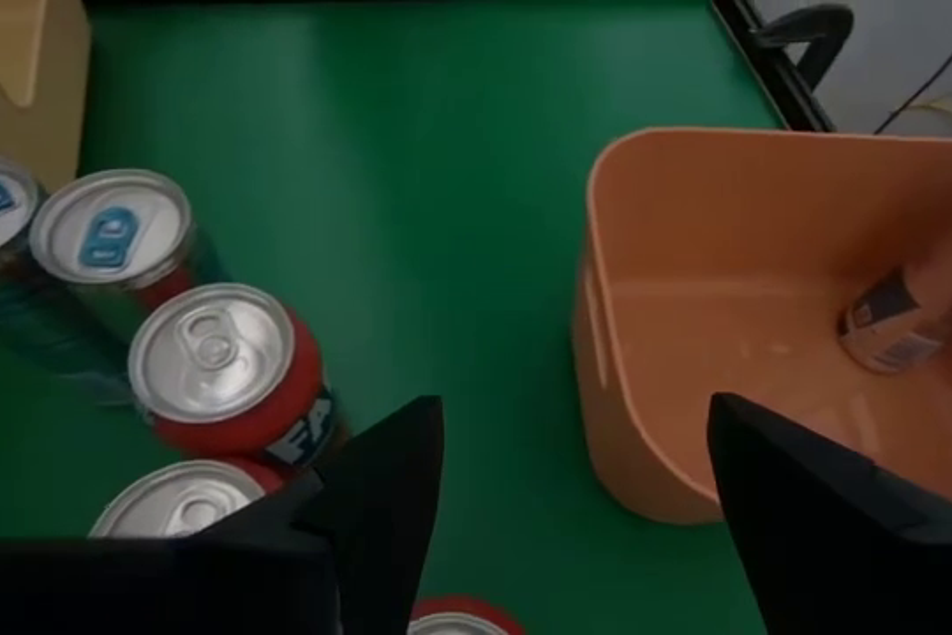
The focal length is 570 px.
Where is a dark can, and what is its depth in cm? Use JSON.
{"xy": [119, 239], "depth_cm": 20.6}
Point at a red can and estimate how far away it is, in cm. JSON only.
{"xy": [224, 355], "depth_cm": 20.1}
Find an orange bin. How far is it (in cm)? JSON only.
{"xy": [748, 223], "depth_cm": 34.2}
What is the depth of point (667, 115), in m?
0.472
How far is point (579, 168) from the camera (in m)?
0.429
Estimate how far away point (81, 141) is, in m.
0.388
